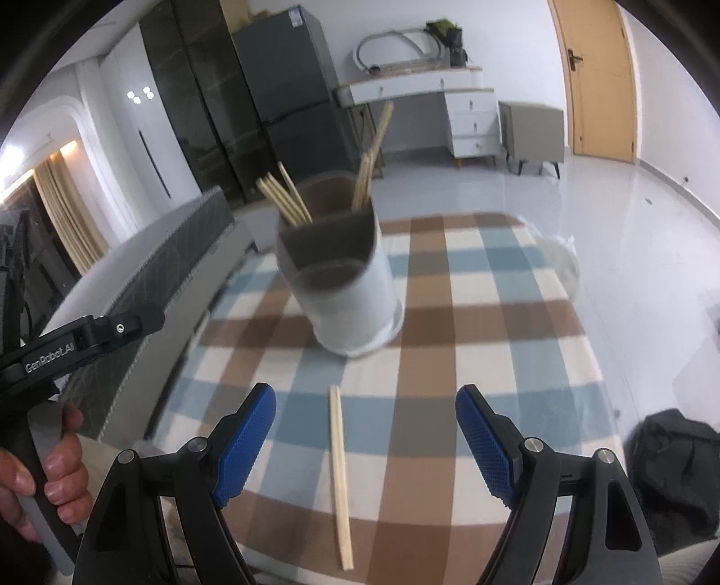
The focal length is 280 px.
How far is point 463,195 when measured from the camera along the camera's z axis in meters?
1.355

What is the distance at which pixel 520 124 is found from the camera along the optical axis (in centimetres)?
118.0

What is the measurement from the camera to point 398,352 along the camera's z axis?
317 millimetres

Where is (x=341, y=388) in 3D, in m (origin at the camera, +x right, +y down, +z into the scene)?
(-0.028, 0.084, 0.302)

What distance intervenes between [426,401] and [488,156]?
2061mm

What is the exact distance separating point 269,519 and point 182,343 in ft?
2.665

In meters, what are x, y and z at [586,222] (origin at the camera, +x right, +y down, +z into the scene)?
(1.047, -0.433, 0.969)

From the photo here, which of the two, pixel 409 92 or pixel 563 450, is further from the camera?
pixel 409 92

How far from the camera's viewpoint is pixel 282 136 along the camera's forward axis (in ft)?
4.958

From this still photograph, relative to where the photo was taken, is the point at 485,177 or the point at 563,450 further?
the point at 485,177

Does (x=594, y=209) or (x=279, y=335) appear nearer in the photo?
(x=279, y=335)

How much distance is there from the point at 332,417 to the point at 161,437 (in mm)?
278

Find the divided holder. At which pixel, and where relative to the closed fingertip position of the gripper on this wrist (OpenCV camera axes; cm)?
(342, 288), offset (-2.3, -5.8, 12.2)

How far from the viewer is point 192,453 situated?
0.067m

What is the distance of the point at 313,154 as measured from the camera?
161.4 cm

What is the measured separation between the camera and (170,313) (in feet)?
2.498

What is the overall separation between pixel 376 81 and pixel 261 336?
1.704m

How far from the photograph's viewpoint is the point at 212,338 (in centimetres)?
42.4
